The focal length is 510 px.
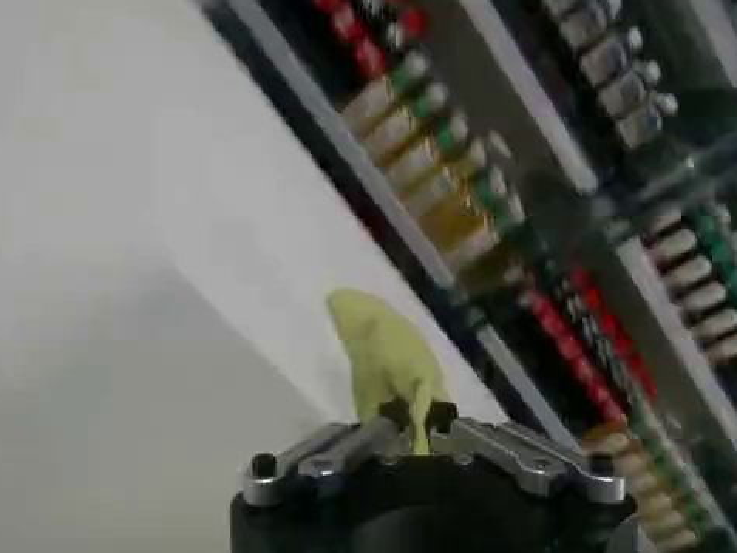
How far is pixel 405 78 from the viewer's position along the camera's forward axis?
3.318ft

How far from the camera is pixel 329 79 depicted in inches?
40.91

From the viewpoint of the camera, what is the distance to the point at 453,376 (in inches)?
21.99

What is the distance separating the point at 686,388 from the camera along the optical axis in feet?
4.926

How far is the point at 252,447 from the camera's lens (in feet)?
0.833

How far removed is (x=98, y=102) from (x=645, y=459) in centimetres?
138.8

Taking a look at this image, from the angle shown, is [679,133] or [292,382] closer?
[292,382]

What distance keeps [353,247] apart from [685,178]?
73.2cm

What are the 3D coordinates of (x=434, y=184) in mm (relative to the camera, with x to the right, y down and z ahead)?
(140, -193, 1071)

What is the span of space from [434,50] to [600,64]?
41.1 cm

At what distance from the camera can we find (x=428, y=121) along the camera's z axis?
3.452ft

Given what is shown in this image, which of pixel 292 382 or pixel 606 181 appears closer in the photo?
pixel 292 382

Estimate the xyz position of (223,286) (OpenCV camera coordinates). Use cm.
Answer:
(-8.5, 0.6, 30.1)

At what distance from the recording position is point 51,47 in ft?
0.952

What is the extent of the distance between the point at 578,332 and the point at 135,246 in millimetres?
1096

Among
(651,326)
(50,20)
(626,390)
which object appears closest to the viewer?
(50,20)

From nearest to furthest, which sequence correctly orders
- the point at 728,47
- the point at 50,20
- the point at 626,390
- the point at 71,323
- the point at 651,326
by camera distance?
the point at 71,323 < the point at 50,20 < the point at 728,47 < the point at 626,390 < the point at 651,326

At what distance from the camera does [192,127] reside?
37.3cm

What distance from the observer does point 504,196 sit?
1106 mm

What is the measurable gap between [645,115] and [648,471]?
86.9 centimetres

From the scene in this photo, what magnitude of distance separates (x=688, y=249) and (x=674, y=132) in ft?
0.842

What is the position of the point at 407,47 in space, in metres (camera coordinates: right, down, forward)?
(0.077, -0.454, 1.011)

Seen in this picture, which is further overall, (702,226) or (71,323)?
(702,226)
